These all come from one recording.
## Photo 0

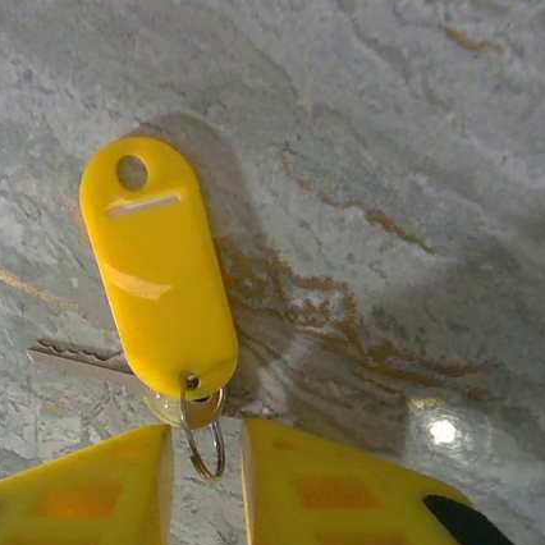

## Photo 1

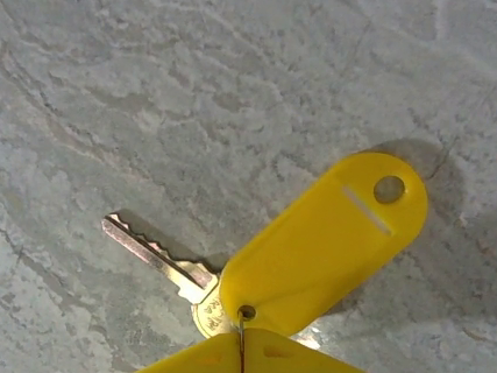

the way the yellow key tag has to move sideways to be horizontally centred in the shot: left.
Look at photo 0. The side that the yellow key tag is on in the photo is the left.
